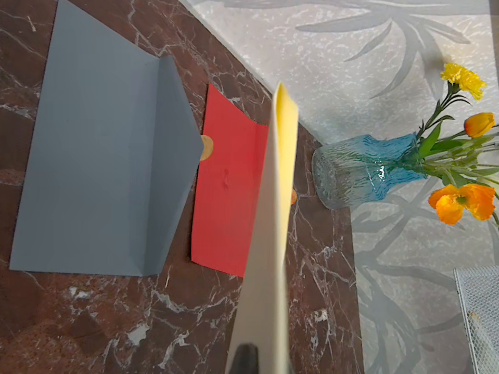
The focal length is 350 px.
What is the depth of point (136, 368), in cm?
29.6
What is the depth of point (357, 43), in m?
0.584
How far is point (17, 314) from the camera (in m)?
0.234
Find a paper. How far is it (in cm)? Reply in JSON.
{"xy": [116, 138], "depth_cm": 32.9}
